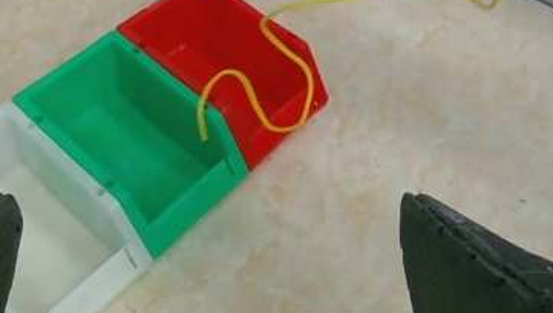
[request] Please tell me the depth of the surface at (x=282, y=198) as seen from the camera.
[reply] 63.0 cm.
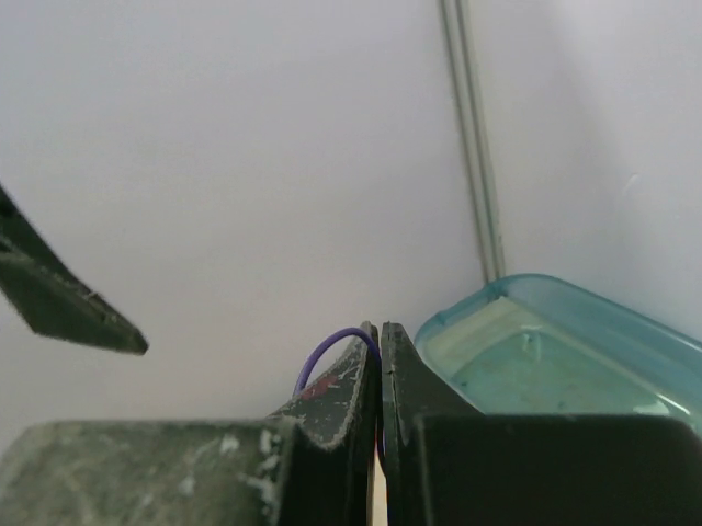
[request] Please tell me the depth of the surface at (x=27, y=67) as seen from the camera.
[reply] 48.9 cm.
